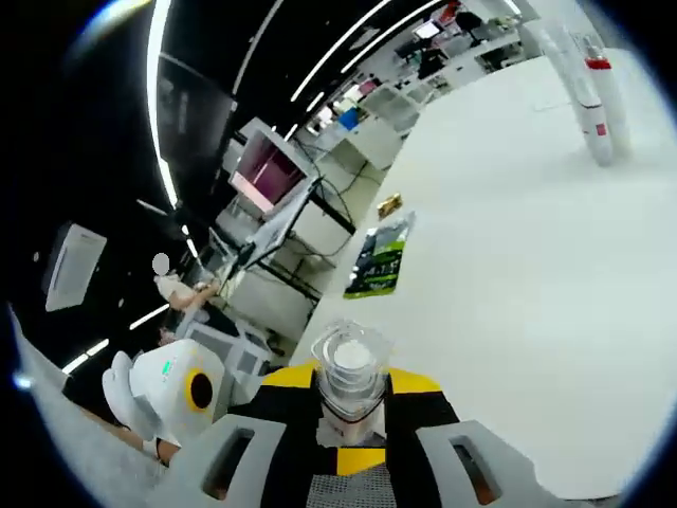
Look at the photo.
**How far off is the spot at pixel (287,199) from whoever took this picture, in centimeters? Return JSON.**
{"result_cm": 68.9}

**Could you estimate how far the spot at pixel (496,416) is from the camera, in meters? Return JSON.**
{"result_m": 0.118}

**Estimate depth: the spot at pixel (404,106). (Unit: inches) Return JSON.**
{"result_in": 56.7}

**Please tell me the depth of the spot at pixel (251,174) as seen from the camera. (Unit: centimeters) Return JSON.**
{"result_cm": 66.4}

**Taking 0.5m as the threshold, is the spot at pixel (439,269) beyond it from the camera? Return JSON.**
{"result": false}

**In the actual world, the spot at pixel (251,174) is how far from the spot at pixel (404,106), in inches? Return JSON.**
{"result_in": 57.5}

